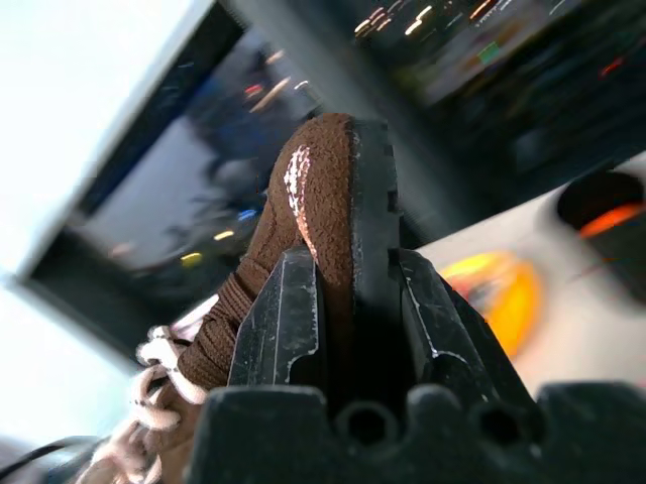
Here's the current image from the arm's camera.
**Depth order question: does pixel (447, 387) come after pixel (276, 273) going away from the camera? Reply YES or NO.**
NO

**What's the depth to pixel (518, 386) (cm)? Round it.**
7 cm

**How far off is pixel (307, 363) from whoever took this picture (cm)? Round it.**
6 cm

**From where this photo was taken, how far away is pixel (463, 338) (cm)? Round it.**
7 cm

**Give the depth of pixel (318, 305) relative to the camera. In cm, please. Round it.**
7 cm

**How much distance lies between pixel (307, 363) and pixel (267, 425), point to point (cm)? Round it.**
1 cm

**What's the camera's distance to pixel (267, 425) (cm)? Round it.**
5 cm

